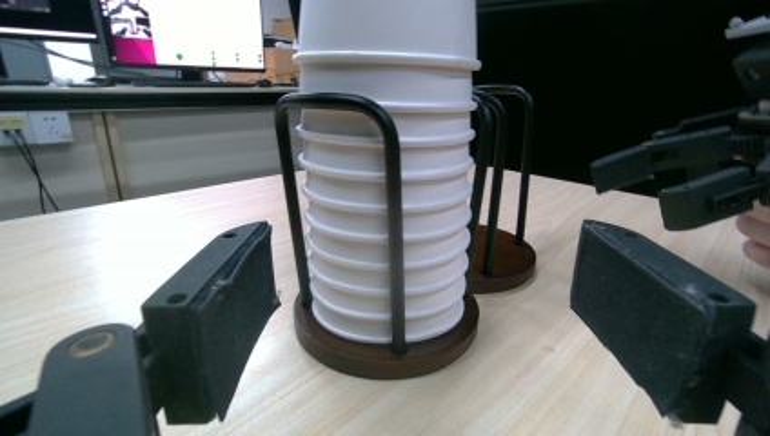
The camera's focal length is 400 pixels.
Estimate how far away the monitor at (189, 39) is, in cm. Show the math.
Real size ≈ 56.8 cm
Edges: (102, 39), (262, 39)
Size in pixels = 262 − 102 = 160 px
Depth = focal length × real size ÷ size in pixels = 400 × 56.8 ÷ 160 = 142.0 cm
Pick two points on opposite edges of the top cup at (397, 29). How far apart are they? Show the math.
Real size ≈ 7.5 cm
Edges: (300, 29), (474, 29)
Size in pixels = 474 − 300 = 174 px
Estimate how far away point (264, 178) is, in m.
0.553
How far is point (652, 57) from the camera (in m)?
0.643
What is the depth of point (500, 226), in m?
0.400
